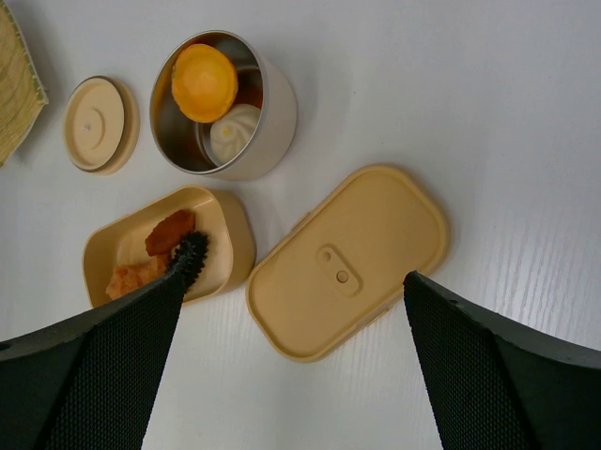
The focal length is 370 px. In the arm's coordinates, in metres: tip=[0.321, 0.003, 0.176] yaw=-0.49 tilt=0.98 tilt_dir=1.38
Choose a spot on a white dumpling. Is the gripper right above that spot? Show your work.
White dumpling: at (232, 130)
Going straight down, the gripper lands at: (373, 262)
Gap right in the picture ≈ -0.109 m
Gap up in the picture ≈ 0.109 m
Picture right, in the arm's axes = (cos(yaw), sin(yaw)) = (cos(-0.49), sin(-0.49)) = (0.882, -0.471)
Picture up, in the arm's axes = (-sin(yaw), cos(yaw)) = (0.471, 0.882)
Move = gap right · picture right + gap up · picture up = -0.109 · (0.882, -0.471) + 0.109 · (0.471, 0.882) = (-0.045, 0.147) m
New position = tip + move = (0.321, 0.003) + (-0.045, 0.147) = (0.276, 0.150) m
Distance to move = √((-0.045)² + 0.147²) = 0.154 m
Lined up (within 0.02 m)? 0.154 ≥ 0.02, so no
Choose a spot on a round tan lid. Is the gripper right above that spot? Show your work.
Round tan lid: at (95, 117)
Going straight down, the gripper lands at: (373, 262)
Gap right in the picture ≈ -0.318 m
Gap up in the picture ≈ 0.159 m
Picture right, in the arm's axes = (cos(yaw), sin(yaw)) = (cos(-0.49), sin(-0.49)) = (0.882, -0.471)
Picture up, in the arm's axes = (-sin(yaw), cos(yaw)) = (0.471, 0.882)
Move = gap right · picture right + gap up · picture up = -0.318 · (0.882, -0.471) + 0.159 · (0.471, 0.882) = (-0.206, 0.290) m
New position = tip + move = (0.321, 0.003) + (-0.206, 0.290) = (0.115, 0.293) m
Distance to move = √((-0.206)² + 0.290²) = 0.356 m
Lined up (within 0.02 m)? 0.356 ≥ 0.02, so no
